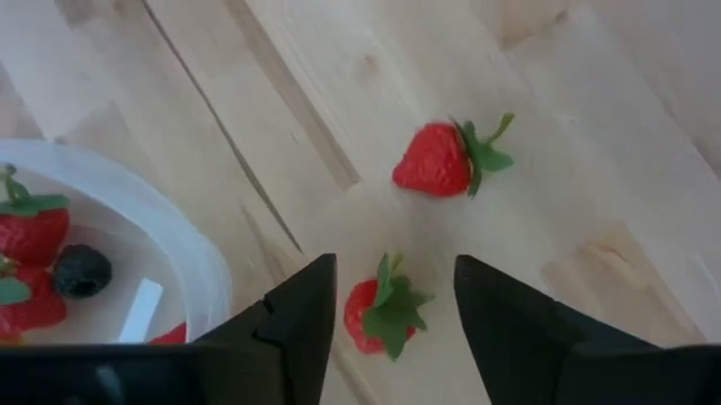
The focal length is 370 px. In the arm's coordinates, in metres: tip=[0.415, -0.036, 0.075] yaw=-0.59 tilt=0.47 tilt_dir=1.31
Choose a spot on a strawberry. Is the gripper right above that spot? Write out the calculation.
Strawberry: pixel (383, 318)
Going straight down, the gripper lands at: (407, 258)
Gap right in the picture ~ -0.009 m
Gap up in the picture ~ -0.021 m
Picture right, in the arm's axes = (cos(yaw), sin(yaw)) = (cos(-0.59), sin(-0.59)) = (0.831, -0.556)
Picture up, in the arm's axes = (-sin(yaw), cos(yaw)) = (0.556, 0.831)
Move = gap right * picture right + gap up * picture up = -0.009 * (0.831, -0.556) + (-0.021) * (0.556, 0.831) = (-0.019, -0.012) m
New position = tip + move = (0.415, -0.036) + (-0.019, -0.012) = (0.396, -0.048) m
Distance to move = sqrt((-0.019)**2 + (-0.012)**2) = 0.022 m
Lined up (within 0.02 m)? 0.022 >= 0.02, so no
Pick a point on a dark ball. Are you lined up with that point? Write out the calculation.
Dark ball: pixel (82, 270)
Going straight down, the gripper lands at: (407, 258)
Gap right in the picture ~ -0.148 m
Gap up in the picture ~ -0.005 m
Picture right, in the arm's axes = (cos(yaw), sin(yaw)) = (cos(-0.59), sin(-0.59)) = (0.831, -0.556)
Picture up, in the arm's axes = (-sin(yaw), cos(yaw)) = (0.556, 0.831)
Move = gap right * picture right + gap up * picture up = -0.148 * (0.831, -0.556) + (-0.005) * (0.556, 0.831) = (-0.126, 0.078) m
New position = tip + move = (0.415, -0.036) + (-0.126, 0.078) = (0.289, 0.042) m
Distance to move = sqrt((-0.126)**2 + 0.078**2) = 0.148 m
Lined up (within 0.02 m)? 0.148 >= 0.02, so no
